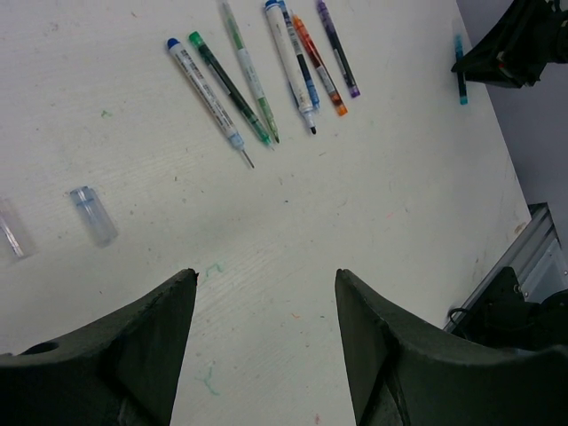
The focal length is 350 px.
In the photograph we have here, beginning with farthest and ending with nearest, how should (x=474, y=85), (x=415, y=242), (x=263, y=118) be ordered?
(x=474, y=85) > (x=415, y=242) > (x=263, y=118)

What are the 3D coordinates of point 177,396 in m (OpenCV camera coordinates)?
(-0.087, 0.139, 0.264)

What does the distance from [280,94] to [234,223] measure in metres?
0.140

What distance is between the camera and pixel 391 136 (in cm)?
43.2

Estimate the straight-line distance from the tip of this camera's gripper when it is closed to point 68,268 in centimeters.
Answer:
16.8

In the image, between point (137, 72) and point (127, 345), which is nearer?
point (127, 345)

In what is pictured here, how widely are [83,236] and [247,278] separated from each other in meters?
0.132

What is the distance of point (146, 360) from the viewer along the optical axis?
0.092 metres

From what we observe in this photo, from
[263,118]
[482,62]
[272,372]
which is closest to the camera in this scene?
[272,372]

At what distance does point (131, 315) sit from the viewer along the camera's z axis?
9.3 centimetres

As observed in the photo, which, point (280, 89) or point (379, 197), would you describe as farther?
point (379, 197)

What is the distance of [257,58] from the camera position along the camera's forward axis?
33.7cm

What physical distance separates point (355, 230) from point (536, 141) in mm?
451

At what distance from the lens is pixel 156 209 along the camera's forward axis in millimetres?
271

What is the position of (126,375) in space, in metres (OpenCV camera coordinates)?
(-0.038, 0.038, 0.080)

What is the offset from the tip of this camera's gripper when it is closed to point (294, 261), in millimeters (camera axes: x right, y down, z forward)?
(13, 20, 187)

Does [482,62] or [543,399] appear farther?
[482,62]

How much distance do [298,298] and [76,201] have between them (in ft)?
0.670

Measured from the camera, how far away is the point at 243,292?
0.996ft

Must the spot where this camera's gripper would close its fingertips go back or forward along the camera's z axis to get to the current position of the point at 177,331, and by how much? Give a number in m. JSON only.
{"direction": "back", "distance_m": 0.029}

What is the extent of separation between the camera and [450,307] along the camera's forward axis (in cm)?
46.2

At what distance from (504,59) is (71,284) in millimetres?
531

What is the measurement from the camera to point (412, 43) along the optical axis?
47.8cm

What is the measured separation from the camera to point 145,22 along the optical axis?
281 mm

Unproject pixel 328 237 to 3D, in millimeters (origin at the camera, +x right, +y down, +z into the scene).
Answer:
(41, 23, 362)

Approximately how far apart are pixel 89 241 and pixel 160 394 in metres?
0.178

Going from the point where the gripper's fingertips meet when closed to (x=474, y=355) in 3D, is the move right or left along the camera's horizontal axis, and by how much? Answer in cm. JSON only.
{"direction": "right", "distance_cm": 4.2}
